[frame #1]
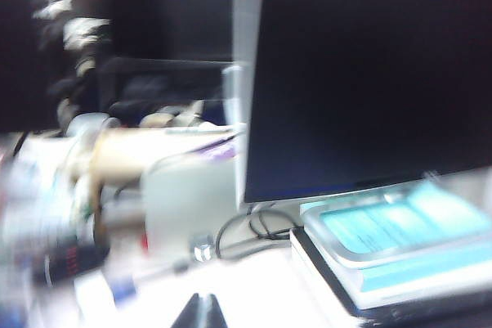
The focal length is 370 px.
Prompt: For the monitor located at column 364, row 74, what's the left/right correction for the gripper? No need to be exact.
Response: Right 0.14 m.

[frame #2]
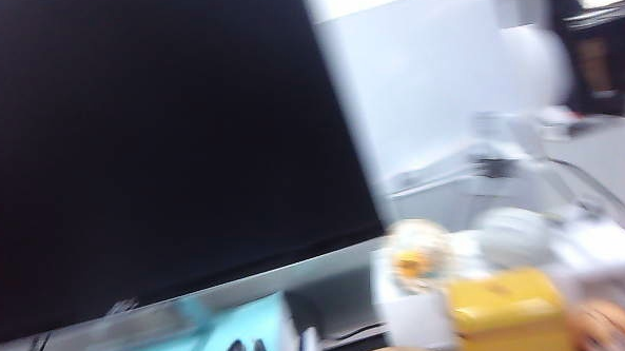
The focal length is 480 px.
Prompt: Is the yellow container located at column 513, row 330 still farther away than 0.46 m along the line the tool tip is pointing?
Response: No.

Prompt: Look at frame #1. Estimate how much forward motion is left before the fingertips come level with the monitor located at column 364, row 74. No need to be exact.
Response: 0.33 m.

